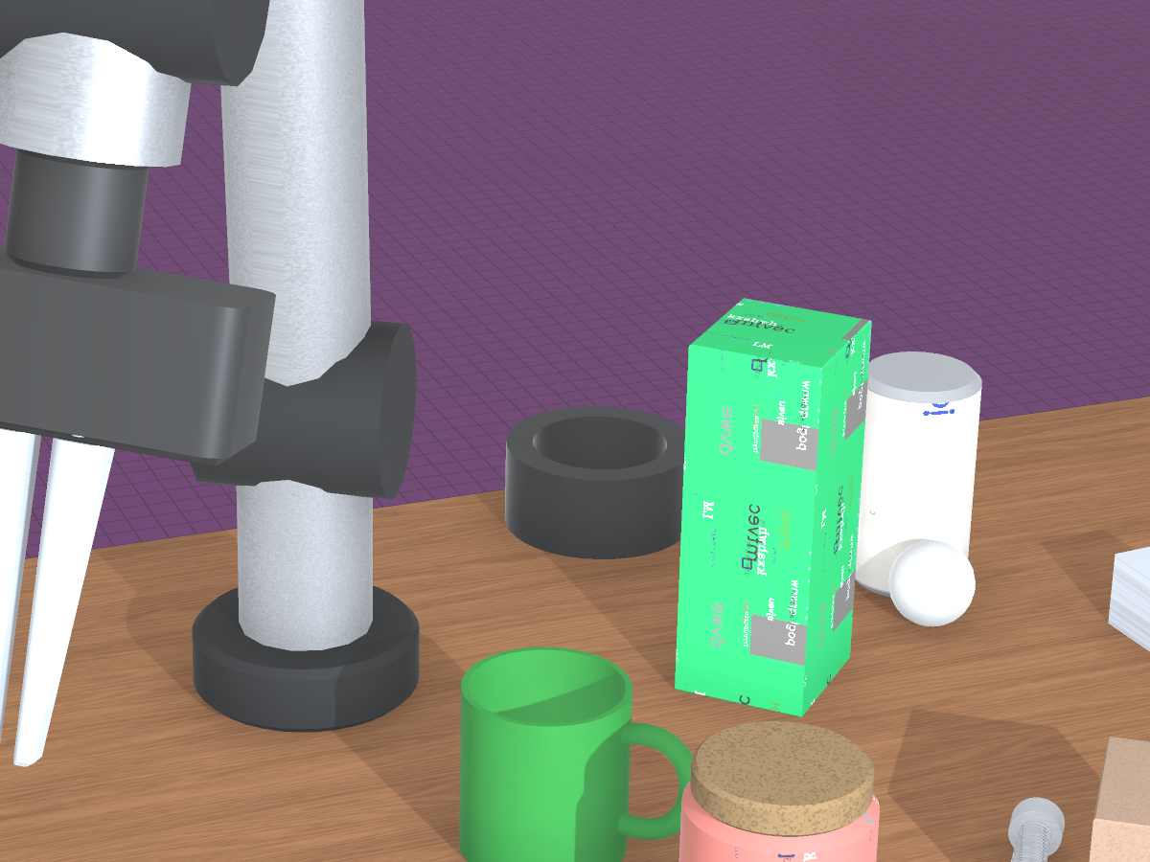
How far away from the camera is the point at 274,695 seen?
158.1 cm

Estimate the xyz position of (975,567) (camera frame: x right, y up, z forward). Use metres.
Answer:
(0.223, -0.076, 1.788)

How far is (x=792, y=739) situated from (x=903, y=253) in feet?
11.129

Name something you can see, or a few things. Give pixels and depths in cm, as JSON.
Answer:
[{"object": "box", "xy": [770, 504], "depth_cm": 158.2}, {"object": "jar", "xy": [779, 797], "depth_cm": 133.2}]

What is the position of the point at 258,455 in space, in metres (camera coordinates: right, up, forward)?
(-0.153, -0.012, 1.550)

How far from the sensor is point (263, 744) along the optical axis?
62.20 inches

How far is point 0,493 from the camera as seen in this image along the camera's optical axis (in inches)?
44.54

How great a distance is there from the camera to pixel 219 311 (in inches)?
43.02

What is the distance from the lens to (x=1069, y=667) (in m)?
1.678

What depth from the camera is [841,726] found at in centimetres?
161.2

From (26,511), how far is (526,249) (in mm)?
3571

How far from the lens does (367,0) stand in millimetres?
5924

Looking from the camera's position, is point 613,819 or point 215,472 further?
point 215,472

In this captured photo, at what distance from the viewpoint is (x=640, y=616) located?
1721mm

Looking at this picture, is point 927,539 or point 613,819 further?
point 927,539

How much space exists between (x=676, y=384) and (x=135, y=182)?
3.134 metres

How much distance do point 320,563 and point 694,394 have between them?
20.2cm

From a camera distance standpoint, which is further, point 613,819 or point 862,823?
point 613,819
